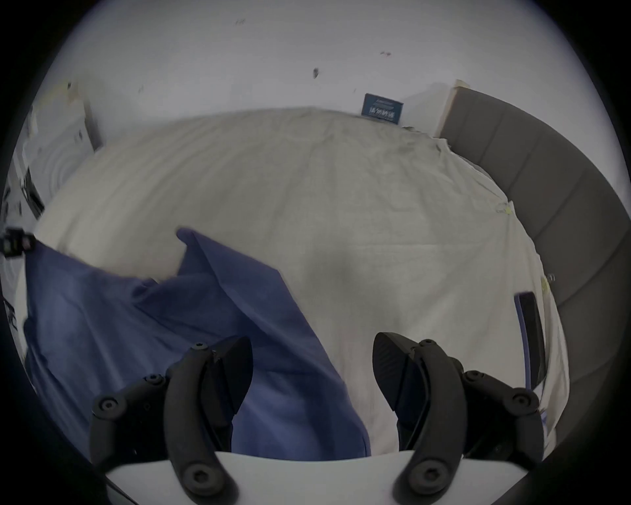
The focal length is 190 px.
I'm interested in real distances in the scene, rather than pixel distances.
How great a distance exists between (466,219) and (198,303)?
386 millimetres

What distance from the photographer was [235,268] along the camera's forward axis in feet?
0.523

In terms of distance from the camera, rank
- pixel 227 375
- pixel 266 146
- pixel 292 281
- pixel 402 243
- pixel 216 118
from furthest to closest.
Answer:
pixel 216 118, pixel 266 146, pixel 402 243, pixel 292 281, pixel 227 375

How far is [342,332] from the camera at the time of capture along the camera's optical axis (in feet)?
0.457

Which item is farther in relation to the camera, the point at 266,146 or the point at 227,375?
the point at 266,146

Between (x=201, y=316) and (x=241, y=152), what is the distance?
0.952 feet

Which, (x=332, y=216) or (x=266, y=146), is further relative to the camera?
(x=266, y=146)

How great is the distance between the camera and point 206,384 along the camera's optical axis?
56 mm

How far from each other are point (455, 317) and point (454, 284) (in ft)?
0.129

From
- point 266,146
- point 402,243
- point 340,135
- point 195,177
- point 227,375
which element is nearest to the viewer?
point 227,375

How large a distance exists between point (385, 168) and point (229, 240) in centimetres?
28.5

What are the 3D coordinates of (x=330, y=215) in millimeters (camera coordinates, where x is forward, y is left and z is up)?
(213, -17, 43)

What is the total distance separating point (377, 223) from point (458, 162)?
445mm

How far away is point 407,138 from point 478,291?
526 mm

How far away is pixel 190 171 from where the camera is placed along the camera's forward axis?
0.252m

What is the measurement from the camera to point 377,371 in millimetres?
105

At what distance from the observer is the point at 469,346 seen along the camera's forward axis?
0.131 metres

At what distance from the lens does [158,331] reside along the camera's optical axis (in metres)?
0.125

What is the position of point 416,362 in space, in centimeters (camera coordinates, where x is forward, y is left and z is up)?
(6.7, -4.5, -4.9)

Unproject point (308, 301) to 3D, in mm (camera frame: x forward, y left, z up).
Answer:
(152, 6, -41)

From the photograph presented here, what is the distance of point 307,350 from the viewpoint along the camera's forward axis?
12.7 cm

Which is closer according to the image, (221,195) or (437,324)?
(437,324)

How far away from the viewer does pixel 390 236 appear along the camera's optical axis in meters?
0.202
